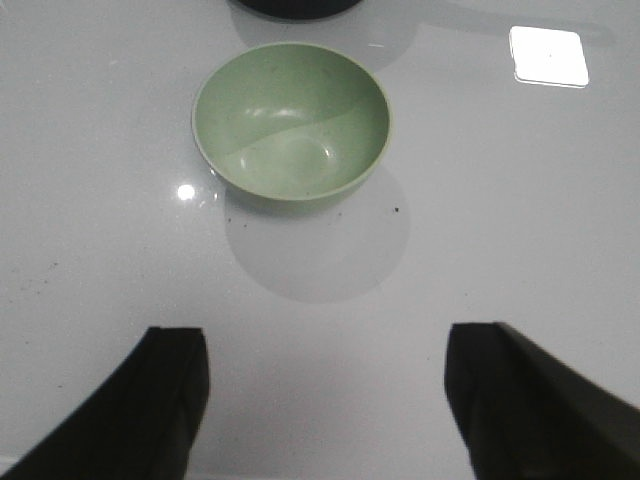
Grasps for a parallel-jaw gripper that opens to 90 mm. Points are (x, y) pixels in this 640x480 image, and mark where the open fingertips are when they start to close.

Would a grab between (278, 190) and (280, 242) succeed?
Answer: Yes

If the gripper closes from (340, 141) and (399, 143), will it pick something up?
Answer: Yes

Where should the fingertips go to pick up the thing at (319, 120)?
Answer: [[163, 159], [247, 130]]

